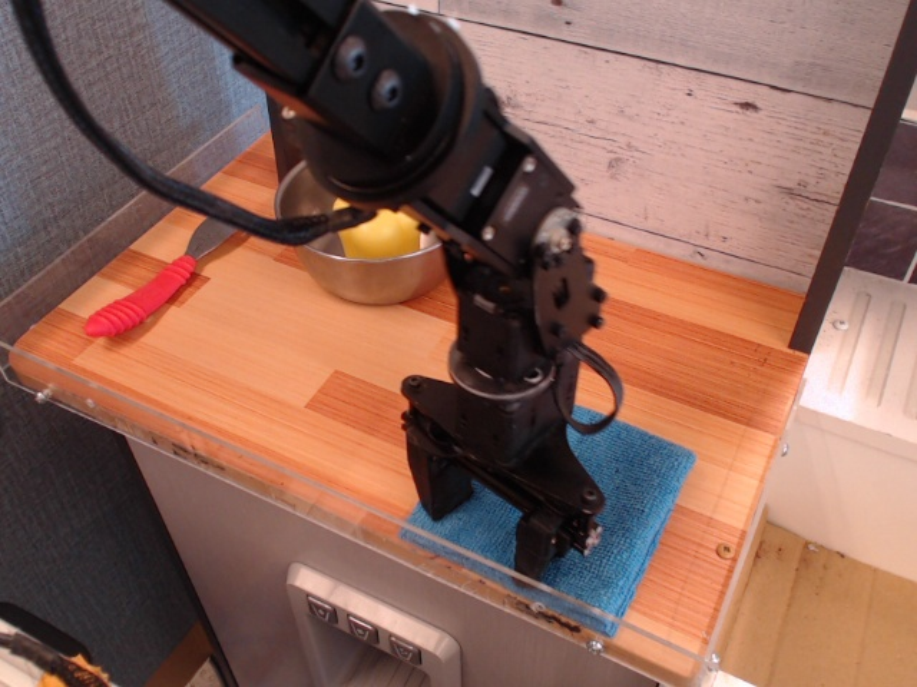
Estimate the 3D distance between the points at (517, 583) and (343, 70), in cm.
25.5
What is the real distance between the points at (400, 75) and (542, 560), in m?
0.219
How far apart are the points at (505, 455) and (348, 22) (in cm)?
19.8
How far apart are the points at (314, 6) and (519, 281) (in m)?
0.147
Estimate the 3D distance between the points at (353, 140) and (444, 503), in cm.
24.3
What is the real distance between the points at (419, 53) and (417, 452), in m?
0.213
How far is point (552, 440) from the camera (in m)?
0.356
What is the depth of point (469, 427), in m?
0.346
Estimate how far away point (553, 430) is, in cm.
36.0
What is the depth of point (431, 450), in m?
0.375
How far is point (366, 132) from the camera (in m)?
0.198
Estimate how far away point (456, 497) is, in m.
0.413
